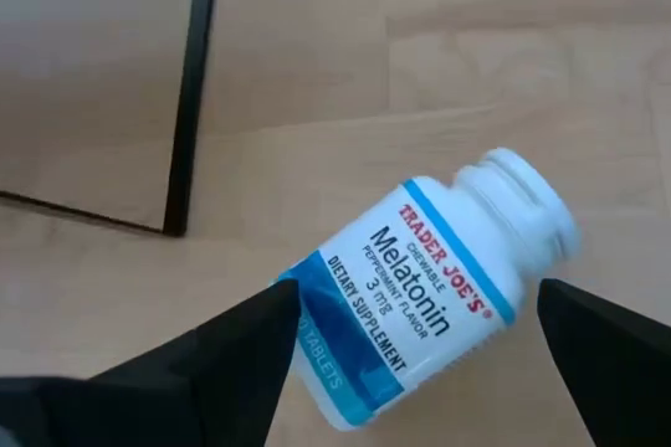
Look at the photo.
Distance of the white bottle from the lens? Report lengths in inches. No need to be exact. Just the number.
4
